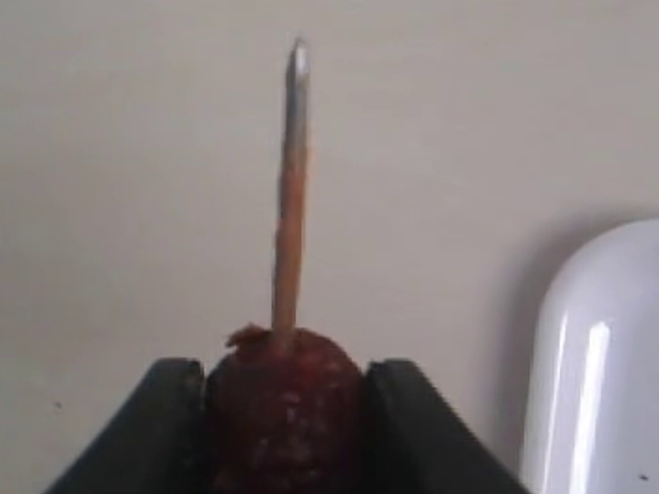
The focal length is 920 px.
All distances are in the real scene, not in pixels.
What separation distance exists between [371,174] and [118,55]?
0.148m

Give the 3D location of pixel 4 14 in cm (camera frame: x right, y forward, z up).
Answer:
(-16.1, 44.5, 11.5)

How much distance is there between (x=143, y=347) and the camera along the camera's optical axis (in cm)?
35.3

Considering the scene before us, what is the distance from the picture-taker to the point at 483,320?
266 millimetres

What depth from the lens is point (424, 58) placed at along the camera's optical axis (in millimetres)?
289

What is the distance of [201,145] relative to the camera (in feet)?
1.138

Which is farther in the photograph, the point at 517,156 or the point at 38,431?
the point at 38,431

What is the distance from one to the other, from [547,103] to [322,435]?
0.580 ft

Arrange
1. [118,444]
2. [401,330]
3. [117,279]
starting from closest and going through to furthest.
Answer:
[118,444]
[401,330]
[117,279]

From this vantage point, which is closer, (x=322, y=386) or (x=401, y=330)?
(x=322, y=386)

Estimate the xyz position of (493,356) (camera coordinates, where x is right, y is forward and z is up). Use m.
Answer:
(0.045, 0.264, -0.030)

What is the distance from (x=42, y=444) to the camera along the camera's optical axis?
15.10 inches

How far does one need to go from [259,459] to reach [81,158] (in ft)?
1.011

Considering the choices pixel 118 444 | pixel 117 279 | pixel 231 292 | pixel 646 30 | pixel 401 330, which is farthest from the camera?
pixel 117 279

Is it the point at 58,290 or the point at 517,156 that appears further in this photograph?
the point at 58,290

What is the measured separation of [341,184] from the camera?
30.4 centimetres

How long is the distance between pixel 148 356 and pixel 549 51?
0.609ft

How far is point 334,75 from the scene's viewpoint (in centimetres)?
31.0

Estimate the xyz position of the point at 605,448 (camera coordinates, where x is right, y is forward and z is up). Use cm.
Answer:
(6.8, 23.9, -4.9)

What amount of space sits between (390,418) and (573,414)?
15.2cm

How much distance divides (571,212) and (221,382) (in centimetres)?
16.3

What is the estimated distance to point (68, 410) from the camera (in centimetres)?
37.6

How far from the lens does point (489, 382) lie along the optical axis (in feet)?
0.865
